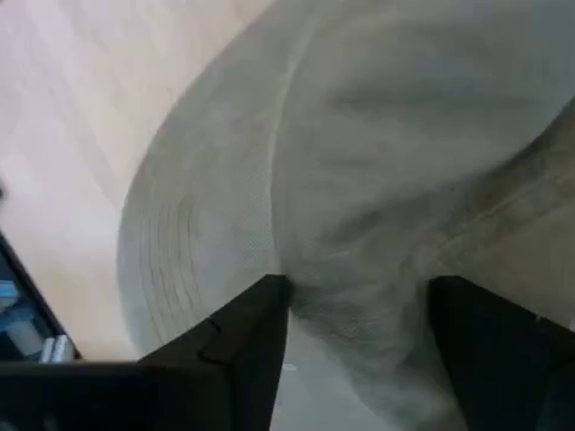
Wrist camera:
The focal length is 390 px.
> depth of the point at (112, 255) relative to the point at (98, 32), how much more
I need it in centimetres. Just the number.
3.8
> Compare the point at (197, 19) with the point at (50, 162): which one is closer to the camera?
point at (197, 19)
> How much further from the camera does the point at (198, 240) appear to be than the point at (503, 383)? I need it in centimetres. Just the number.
5.4
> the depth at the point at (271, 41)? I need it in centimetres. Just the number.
10.7
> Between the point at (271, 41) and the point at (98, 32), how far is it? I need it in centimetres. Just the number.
7.1
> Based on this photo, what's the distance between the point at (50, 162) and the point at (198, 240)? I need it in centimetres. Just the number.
9.3
